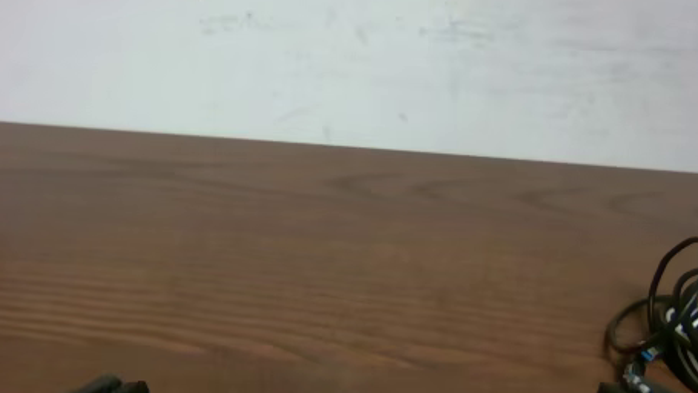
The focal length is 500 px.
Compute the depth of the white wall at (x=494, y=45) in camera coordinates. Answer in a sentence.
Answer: The z-distance from the camera to the white wall at (x=494, y=45) is 21.8 inches.
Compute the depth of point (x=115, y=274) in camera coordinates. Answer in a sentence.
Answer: The z-distance from the camera to point (x=115, y=274) is 14.3 inches.
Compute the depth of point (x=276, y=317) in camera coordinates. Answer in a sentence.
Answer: The z-distance from the camera to point (x=276, y=317) is 13.0 inches.
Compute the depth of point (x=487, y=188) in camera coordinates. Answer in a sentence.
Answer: The z-distance from the camera to point (x=487, y=188) is 19.9 inches.
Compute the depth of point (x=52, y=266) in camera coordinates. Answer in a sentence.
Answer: The z-distance from the camera to point (x=52, y=266) is 14.5 inches.
